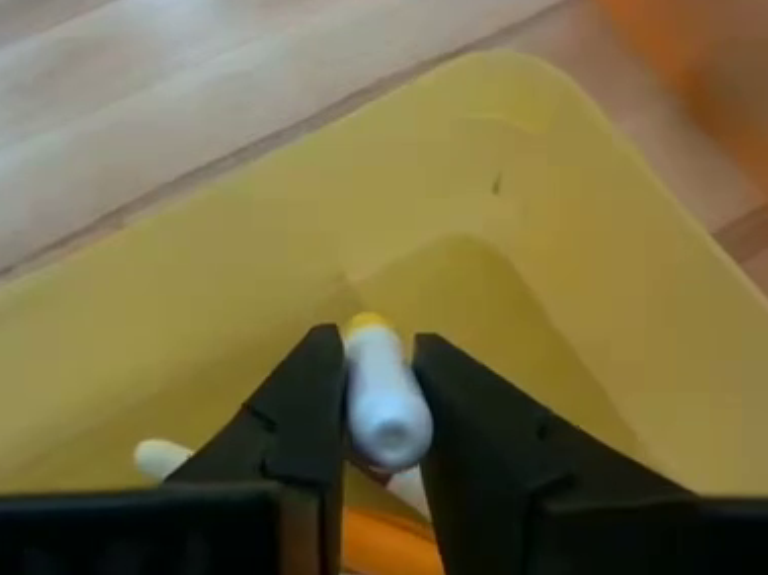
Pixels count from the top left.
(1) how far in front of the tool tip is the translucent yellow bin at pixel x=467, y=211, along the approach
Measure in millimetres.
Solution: Approximately 94 millimetres
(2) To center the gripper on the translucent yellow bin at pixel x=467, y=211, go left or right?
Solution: Right
